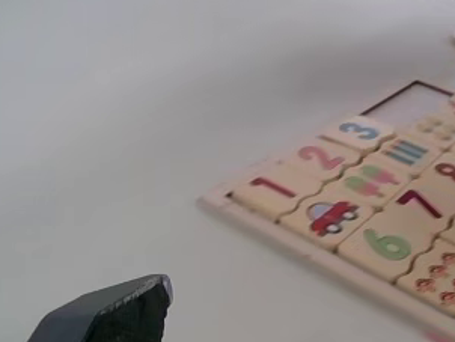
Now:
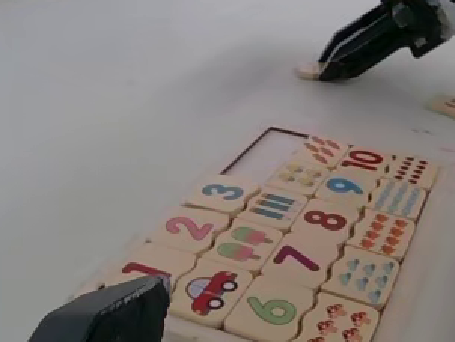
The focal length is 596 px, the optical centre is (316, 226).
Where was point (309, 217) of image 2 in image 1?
[440, 168]
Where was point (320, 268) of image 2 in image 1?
[442, 217]
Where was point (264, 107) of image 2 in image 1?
[413, 62]
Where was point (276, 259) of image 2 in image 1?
[400, 200]
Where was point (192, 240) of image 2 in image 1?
[321, 168]
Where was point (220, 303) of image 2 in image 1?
[338, 229]
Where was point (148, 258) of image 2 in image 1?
[277, 177]
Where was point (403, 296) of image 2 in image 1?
out of view
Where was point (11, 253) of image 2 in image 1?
[156, 151]
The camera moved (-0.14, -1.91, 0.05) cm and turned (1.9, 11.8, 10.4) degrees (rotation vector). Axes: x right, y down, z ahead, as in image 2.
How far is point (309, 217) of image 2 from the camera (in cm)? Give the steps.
Same point in image 1: (440, 168)
Lens distortion: small
Without the rotation = (440, 168) rotated by (-1.9, -11.8, -10.4) degrees = (306, 179)
Parallax in y = 179 - 217 = -38 px
Pixels from centre = 179 - 226 = -47 px
Depth = (focal length * move down - pixels from centre * move ahead) / parallax = (596 * (-1.91) - (-47) * 0.05) / (-38) = (-1138.36 - (-2.35)) / (-38) = -1136.01 / (-38) = 29.9 cm
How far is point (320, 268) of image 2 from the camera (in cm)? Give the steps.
Same point in image 1: (442, 217)
Lens distortion: small
Without the rotation = (442, 217) rotated by (-1.9, -11.8, -10.4) degrees = (316, 226)
Parallax in y = 226 - 268 = -42 px
Pixels from centre = 226 - 226 = 0 px
Depth = (focal length * move down - pixels from centre * move ahead) / parallax = (596 * (-1.91) - 0 * 0.05) / (-42) = (-1138.36 - 0) / (-42) = -1138.36 / (-42) = 27.1 cm
